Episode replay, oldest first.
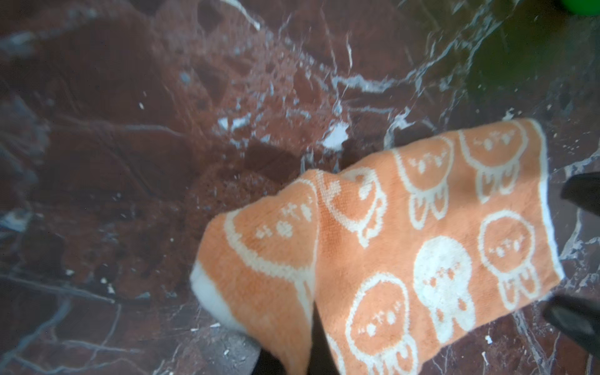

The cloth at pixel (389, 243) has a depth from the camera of 0.13 m.
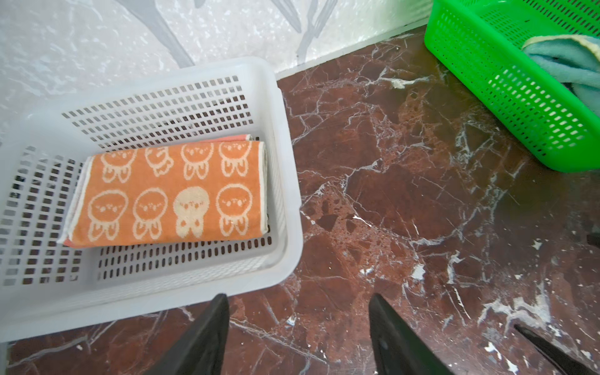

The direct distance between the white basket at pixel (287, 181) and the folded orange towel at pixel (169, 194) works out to 0.19 m.
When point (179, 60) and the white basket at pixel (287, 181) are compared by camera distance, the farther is point (179, 60).
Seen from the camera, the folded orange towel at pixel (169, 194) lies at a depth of 0.30 m.
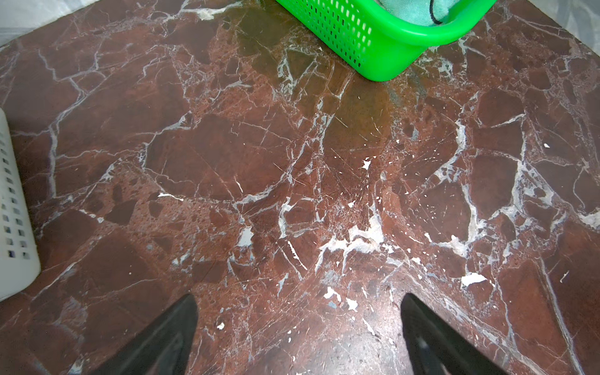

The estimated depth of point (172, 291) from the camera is 0.20 m.
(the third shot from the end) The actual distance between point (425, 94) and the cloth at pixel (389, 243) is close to 0.11 m.
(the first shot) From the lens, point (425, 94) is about 0.16 m away.
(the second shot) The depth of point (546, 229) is 0.28 m.
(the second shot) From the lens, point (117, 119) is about 0.31 m away.
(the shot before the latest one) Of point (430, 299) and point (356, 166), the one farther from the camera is point (356, 166).
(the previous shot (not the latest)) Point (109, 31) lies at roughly 0.29 m from the camera.
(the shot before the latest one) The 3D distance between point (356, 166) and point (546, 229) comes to 0.26 m.
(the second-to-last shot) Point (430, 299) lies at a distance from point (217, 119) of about 0.38 m.
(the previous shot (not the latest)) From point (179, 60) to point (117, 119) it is 0.13 m.
